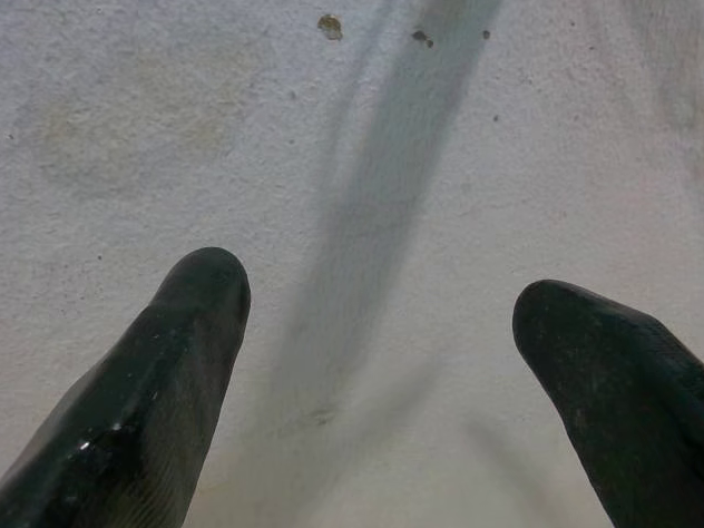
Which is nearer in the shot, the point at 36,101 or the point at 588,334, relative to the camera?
the point at 588,334

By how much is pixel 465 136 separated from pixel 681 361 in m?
0.133

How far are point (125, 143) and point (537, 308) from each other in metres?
0.128

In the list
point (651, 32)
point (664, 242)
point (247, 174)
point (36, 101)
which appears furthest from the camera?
point (664, 242)

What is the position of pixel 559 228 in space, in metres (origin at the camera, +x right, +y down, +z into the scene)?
(0.103, -0.017, 0.225)

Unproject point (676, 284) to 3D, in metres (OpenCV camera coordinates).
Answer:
(0.206, 0.013, 0.283)

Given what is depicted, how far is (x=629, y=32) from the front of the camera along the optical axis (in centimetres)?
18.2

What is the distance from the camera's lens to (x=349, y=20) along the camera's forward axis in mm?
146

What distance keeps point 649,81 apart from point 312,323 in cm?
18.4

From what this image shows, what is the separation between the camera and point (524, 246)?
0.223m

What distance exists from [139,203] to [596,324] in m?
0.138

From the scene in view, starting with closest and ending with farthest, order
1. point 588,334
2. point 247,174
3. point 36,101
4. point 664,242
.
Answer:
1. point 588,334
2. point 36,101
3. point 247,174
4. point 664,242

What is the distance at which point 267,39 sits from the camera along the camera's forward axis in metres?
0.141

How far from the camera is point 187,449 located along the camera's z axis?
0.069 m

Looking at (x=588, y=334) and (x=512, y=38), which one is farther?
(x=512, y=38)

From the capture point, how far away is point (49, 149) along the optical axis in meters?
0.134

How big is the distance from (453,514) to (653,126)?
0.289 metres

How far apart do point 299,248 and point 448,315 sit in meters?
0.093

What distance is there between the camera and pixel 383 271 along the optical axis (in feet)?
0.664

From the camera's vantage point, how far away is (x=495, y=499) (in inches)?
13.57

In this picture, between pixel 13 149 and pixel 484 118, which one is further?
pixel 484 118

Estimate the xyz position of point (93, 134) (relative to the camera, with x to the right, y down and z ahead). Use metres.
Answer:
(-0.078, -0.039, 0.136)

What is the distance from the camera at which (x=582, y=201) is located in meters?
0.220
